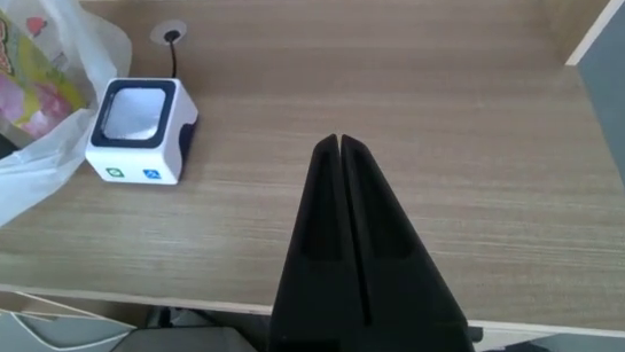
Which is further off, the spot at 507,123 or the spot at 275,10?
spot at 275,10
Depth estimate for the spot at 139,297, please. Measure in mm. Roughly is fine. Number only.
367
Please compute the straight-line distance between the spot at 507,123 and the spot at 461,86. Measure in mm. Roughly is fine. Number only.
74
